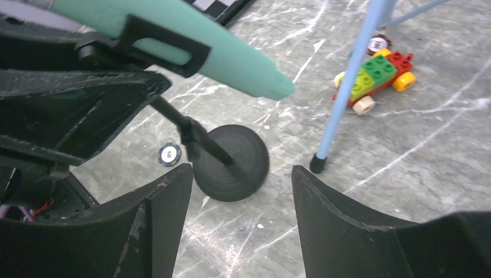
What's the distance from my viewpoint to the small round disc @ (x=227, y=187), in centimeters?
About 35.1cm
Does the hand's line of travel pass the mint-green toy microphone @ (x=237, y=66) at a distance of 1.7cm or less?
No
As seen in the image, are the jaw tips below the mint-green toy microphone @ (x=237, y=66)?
Yes
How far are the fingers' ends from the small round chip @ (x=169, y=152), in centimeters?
About 28.5cm
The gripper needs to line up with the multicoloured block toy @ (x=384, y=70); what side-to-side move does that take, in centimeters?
17.6cm to the right
